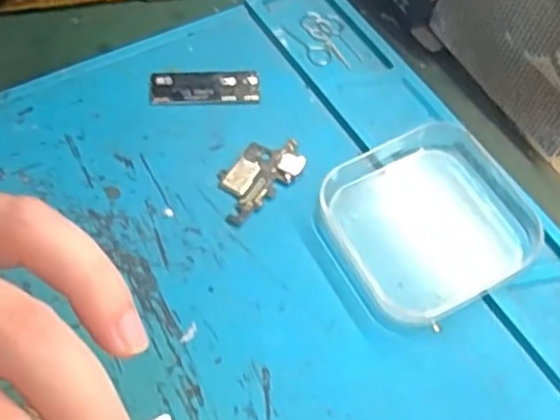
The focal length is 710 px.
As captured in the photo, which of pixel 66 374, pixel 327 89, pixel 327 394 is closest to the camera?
pixel 66 374

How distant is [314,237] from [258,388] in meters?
0.059

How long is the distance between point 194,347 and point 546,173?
0.512ft

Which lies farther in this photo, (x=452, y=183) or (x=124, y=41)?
(x=124, y=41)

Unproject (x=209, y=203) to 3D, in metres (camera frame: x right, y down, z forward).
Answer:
(-0.026, -0.002, 0.262)

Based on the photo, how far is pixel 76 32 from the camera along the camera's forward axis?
0.302m

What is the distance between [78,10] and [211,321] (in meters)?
0.160

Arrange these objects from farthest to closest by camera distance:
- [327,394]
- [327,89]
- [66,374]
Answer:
[327,89] > [327,394] > [66,374]

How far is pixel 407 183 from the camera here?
10.46 inches

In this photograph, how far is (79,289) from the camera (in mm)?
169

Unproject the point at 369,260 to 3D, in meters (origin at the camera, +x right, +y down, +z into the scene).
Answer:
(0.032, 0.018, 0.254)

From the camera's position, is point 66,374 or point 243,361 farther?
point 243,361

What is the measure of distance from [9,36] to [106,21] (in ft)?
0.138

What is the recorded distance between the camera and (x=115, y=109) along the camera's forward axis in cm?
28.1

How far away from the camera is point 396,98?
0.958 feet

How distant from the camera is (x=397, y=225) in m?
0.259

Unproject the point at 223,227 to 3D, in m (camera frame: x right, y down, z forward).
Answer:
(-0.020, 0.006, 0.257)

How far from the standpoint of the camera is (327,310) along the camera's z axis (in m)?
0.243

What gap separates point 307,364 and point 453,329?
2.02 inches

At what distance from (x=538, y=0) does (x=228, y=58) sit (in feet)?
0.400

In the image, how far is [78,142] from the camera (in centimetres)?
27.0

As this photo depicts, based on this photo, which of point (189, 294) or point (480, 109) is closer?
point (189, 294)

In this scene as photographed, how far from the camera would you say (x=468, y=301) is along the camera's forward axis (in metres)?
0.245
